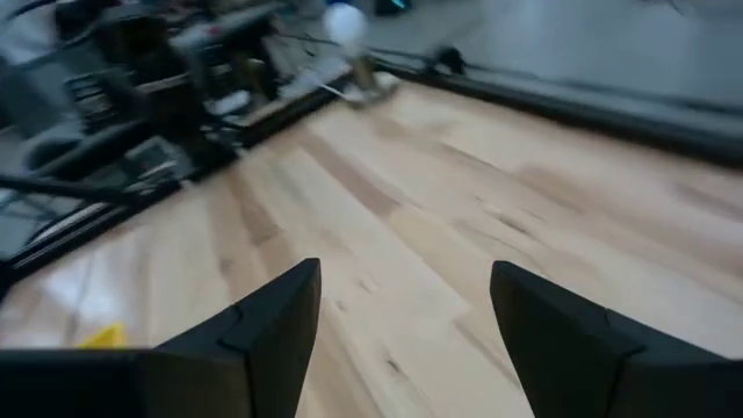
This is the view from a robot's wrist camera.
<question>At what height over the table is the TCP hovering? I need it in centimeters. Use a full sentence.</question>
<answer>To bring its tips level with the table, the hand must descend 16.3 cm.</answer>
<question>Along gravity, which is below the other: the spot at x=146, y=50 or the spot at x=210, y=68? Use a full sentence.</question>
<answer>The one that's lower is the spot at x=210, y=68.</answer>
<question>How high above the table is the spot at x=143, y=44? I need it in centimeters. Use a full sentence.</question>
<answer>Measured up from the table, the spot at x=143, y=44 is at 22.0 cm.</answer>
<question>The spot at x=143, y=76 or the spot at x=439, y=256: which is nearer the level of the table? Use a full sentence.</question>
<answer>Of the spot at x=143, y=76 and the spot at x=439, y=256, the spot at x=439, y=256 is lower.</answer>
